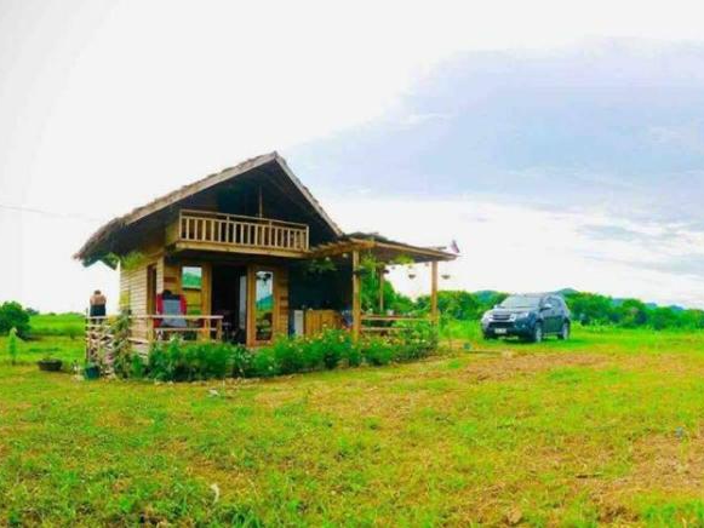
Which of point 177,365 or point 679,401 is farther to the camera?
point 177,365

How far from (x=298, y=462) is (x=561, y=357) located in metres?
9.82

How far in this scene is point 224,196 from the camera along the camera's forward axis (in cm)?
1762

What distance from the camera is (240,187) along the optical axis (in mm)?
17784

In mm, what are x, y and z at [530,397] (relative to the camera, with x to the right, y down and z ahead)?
(2418, 1819, 8742)

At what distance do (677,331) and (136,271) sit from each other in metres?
21.7

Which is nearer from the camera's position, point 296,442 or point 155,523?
point 155,523

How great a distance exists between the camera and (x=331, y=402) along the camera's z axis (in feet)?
30.2

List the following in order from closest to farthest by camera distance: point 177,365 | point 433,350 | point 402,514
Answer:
point 402,514 < point 177,365 < point 433,350

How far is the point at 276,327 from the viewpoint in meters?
17.9

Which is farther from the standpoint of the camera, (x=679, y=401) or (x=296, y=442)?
(x=679, y=401)

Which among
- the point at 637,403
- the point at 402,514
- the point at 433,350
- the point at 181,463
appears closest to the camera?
the point at 402,514

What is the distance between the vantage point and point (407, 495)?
15.9 ft

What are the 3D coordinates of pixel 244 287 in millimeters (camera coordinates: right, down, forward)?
(-2863, 644, 18173)

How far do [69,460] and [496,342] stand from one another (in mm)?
16771

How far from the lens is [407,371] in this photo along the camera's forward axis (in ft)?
43.8

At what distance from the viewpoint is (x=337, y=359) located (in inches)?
564

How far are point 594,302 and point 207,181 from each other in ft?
79.7

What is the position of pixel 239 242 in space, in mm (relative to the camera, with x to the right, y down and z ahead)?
(-2799, -528, 17004)

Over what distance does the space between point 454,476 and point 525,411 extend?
290cm

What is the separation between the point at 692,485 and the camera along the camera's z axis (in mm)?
4700

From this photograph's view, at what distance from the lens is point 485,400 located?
868cm

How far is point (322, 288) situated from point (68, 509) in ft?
47.5
